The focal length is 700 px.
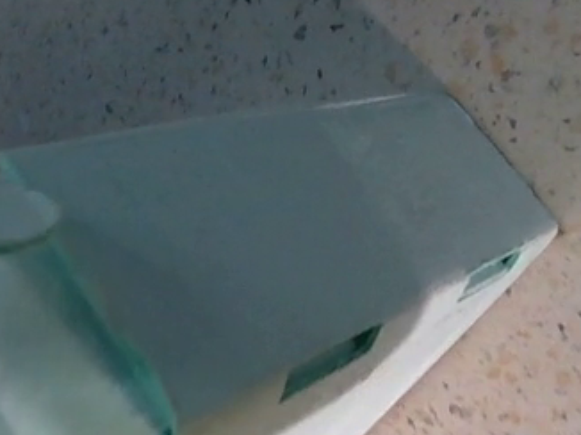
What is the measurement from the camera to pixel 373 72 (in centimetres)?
17.0

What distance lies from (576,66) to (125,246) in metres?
0.095

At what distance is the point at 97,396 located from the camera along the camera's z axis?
0.083m

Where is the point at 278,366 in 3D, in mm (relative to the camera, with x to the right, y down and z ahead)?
(-1, 18, 84)

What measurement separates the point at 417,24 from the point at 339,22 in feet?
0.073

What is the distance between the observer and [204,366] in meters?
0.081

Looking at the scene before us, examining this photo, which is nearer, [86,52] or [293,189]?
[293,189]

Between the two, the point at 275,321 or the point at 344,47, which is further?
the point at 344,47

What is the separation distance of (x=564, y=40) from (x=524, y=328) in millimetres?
59

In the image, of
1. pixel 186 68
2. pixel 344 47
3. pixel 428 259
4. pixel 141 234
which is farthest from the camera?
pixel 186 68

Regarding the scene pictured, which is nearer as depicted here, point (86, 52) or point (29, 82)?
point (86, 52)

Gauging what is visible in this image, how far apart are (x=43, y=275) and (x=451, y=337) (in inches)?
3.84

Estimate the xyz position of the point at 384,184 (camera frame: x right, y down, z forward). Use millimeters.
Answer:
(16, -5, 120)

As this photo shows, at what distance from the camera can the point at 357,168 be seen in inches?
4.68

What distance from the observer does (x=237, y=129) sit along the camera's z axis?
11.1cm

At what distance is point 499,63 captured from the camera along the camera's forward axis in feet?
0.483

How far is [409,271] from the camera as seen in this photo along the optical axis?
0.106 meters

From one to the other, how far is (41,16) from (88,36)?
3.5 cm

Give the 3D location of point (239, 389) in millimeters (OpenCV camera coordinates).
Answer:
(-6, 21, 81)

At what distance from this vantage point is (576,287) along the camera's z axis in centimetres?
14.3

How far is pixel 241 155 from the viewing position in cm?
10.6

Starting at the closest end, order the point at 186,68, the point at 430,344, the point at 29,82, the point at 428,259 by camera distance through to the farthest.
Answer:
1. the point at 428,259
2. the point at 430,344
3. the point at 186,68
4. the point at 29,82
